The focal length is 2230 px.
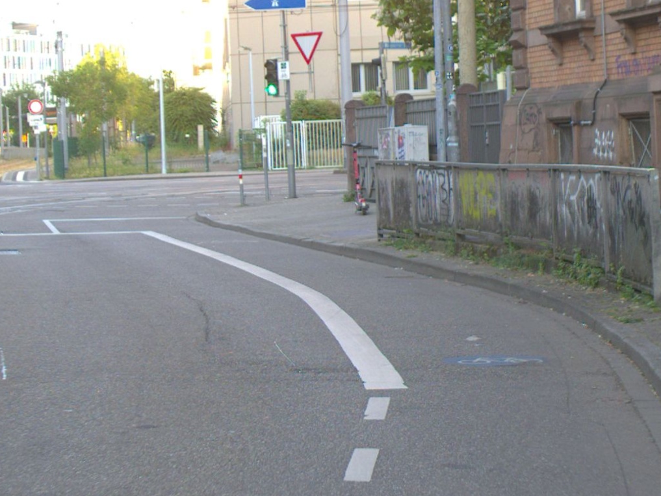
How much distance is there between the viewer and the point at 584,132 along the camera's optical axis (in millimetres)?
30160

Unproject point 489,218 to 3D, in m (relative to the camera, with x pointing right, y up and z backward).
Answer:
(1.75, 0.32, -24.67)

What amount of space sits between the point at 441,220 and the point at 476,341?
1024 centimetres

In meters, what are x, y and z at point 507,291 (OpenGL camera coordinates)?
(1.72, -0.42, -21.74)

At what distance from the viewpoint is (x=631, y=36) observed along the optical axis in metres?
28.2

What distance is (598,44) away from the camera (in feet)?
95.5

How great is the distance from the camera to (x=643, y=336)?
1601 centimetres

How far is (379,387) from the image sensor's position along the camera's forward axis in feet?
45.3

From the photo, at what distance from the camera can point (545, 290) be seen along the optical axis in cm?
2041

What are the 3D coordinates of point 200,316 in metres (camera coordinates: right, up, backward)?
(-1.16, -0.61, -19.84)

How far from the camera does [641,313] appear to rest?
57.5 ft

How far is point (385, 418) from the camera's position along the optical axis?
12.4 meters

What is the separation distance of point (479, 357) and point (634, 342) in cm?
109

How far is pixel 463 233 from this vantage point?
83.9 ft
